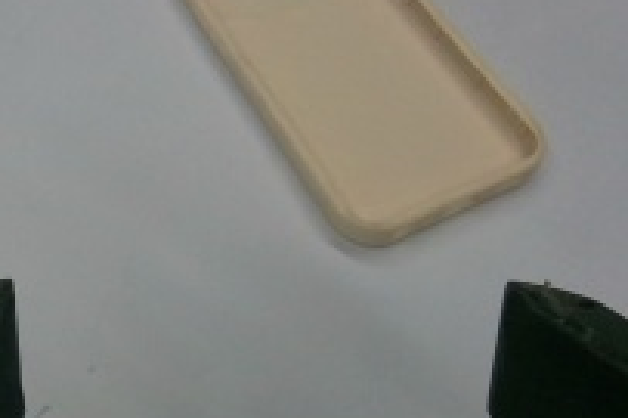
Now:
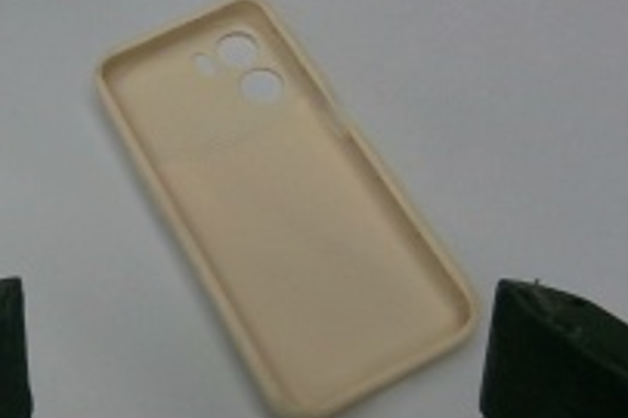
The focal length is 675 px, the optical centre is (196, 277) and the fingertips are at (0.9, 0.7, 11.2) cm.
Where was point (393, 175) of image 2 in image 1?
[453, 33]
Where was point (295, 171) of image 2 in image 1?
[355, 29]
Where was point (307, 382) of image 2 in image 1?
[374, 207]
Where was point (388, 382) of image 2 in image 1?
[455, 209]
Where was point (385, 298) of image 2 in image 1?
[449, 136]
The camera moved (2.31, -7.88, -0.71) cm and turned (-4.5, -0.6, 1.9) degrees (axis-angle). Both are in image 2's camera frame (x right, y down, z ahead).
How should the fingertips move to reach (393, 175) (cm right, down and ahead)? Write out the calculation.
In image 1: (453, 33)
Lens distortion: small
Without the rotation = (453, 33) rotated by (4.5, 0.6, -1.9) degrees = (460, -39)
Disparity in y = -39 - 175 = -214 px
Pixels from centre = -39 - 277 = -316 px
Depth = (focal length × move down - pixels from centre × move ahead) / disparity = (675 × (-7.88) - (-316) × (-0.71)) / (-214) = (-5319 - 224.36) / (-214) = -5543.36 / (-214) = 25.9 cm
Right of the camera = (x - centre x) × depth / focal length = (393 - 196) × 25.9 / 675 = 7.6 cm
Down from the camera = (y - centre y) × depth / focal length = (175 - 277) × 25.9 / 675 = -3.9 cm
Offset = (right, down, depth) - fingertips = (7.6, -3.9, 25.9) - (0.9, 0.7, 11.2) = (6.7, -4.6, 14.7) cm
Between the fingers? no
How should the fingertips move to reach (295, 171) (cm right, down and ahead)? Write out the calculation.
In image 1: (355, 29)
Lens distortion: small
Without the rotation = (355, 29) rotated by (4.5, 0.6, -1.9) degrees = (358, -39)
Disparity in y = -39 - 171 = -210 px
Pixels from centre = -39 - 277 = -316 px
Depth = (focal length × move down - pixels from centre × move ahead) / disparity = (675 × (-7.88) - (-316) × (-0.71)) / (-210) = (-5319 - 224.36) / (-210) = -5543.36 / (-210) = 26.4 cm
Right of the camera = (x - centre x) × depth / focal length = (295 - 196) × 26.4 / 675 = 3.9 cm
Down from the camera = (y - centre y) × depth / focal length = (171 - 277) × 26.4 / 675 = -4.1 cm
Offset = (right, down, depth) - fingertips = (3.9, -4.1, 26.4) - (0.9, 0.7, 11.2) = (3.0, -4.8, 15.2) cm
Between the fingers? no
